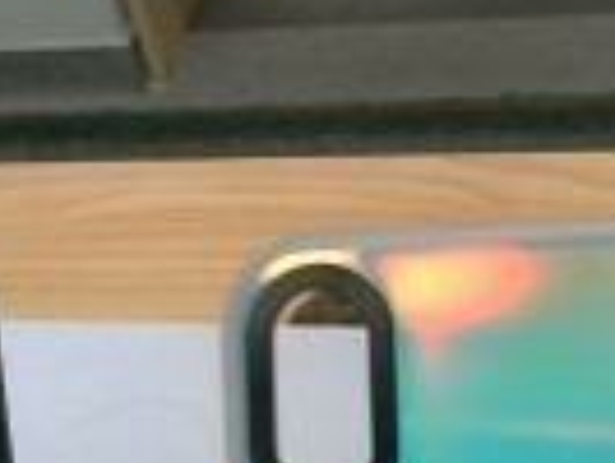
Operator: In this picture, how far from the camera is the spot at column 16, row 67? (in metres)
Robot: 1.529
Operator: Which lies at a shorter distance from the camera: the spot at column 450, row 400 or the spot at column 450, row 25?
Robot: spot at column 450, row 400
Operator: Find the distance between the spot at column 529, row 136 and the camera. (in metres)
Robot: 1.303
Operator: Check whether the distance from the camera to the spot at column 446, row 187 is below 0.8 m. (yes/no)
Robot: Yes
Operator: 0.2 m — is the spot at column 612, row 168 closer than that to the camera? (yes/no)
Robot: No
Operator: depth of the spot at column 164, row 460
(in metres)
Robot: 0.246
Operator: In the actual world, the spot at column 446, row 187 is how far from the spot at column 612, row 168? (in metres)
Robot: 0.055
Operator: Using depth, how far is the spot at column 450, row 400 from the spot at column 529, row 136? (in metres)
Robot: 1.221
